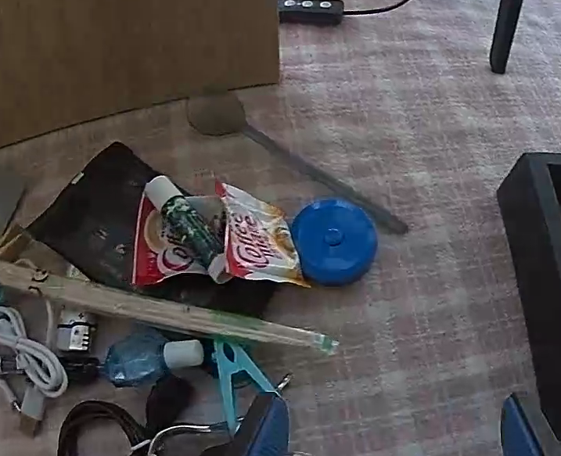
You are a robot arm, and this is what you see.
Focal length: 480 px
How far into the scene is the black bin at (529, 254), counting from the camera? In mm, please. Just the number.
227
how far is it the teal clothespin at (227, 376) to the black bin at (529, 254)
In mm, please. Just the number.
166
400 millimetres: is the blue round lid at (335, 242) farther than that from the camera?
no
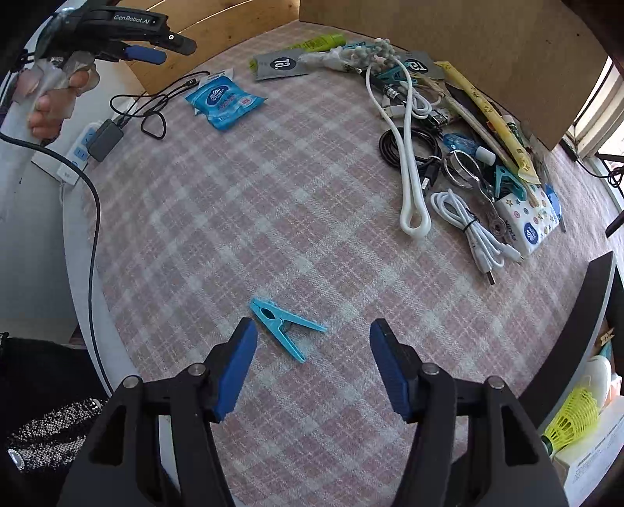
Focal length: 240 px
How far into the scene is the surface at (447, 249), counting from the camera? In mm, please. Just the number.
164
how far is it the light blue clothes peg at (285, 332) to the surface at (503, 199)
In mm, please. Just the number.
199
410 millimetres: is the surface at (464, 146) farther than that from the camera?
no
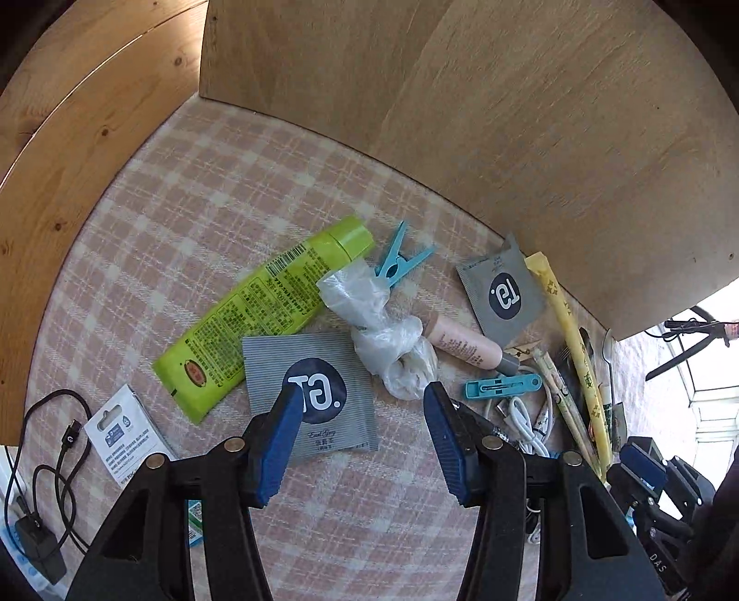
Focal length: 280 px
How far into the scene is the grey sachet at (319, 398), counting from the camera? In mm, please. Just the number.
164
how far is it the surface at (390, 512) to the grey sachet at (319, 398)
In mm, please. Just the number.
102
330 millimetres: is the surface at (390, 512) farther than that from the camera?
no
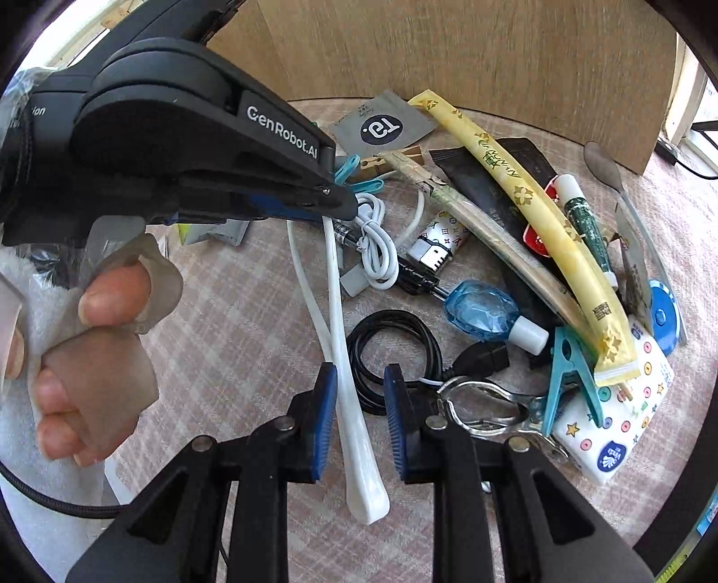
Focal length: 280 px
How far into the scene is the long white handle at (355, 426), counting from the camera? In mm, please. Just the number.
121
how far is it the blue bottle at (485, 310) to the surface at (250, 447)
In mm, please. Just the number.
109
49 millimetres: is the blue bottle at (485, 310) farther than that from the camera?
yes
